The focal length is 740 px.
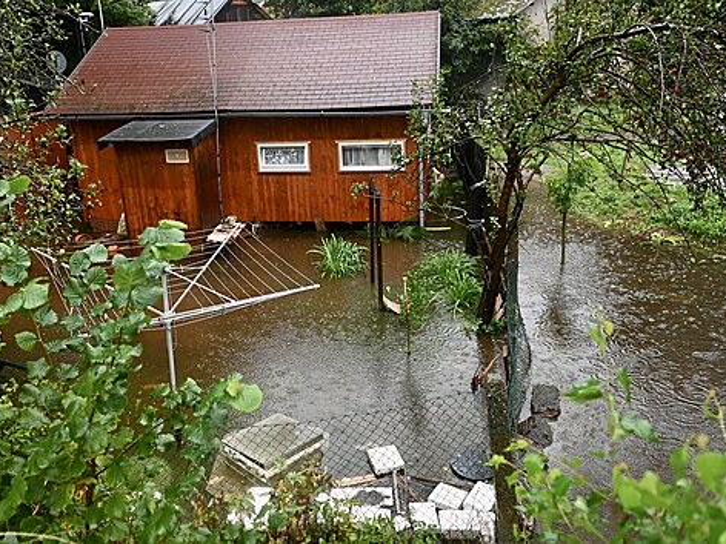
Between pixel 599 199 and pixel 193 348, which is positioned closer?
pixel 193 348

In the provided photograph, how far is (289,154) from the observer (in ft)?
40.9

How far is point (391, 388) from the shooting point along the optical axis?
24.4 ft

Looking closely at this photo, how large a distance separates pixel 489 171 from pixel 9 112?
7.84 meters

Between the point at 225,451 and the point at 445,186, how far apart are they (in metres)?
9.79

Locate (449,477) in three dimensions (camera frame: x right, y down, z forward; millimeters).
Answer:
(682, 1617, 5879)

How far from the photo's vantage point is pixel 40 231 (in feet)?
18.3

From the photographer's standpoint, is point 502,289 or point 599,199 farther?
point 599,199

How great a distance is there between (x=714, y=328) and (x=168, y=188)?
780cm

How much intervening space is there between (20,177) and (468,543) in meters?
3.94

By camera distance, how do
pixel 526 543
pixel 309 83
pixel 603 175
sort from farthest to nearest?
pixel 603 175 → pixel 309 83 → pixel 526 543

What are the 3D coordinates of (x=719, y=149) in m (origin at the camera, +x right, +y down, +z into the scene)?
(2.71, -0.93, 5.78)

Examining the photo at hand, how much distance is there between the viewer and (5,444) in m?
2.00

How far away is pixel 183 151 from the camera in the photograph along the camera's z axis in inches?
442

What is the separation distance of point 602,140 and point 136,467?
527 cm

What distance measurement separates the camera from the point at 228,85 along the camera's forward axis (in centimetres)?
1251

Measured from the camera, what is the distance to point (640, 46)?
6078 mm

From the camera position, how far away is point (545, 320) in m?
8.98

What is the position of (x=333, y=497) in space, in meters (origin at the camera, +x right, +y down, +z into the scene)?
(-0.20, 1.52, 5.01)

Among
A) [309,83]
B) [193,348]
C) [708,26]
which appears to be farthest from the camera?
[309,83]

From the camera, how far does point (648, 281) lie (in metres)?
10.1

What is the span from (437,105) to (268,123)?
5.40 m

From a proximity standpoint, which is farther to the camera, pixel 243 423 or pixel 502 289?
pixel 502 289
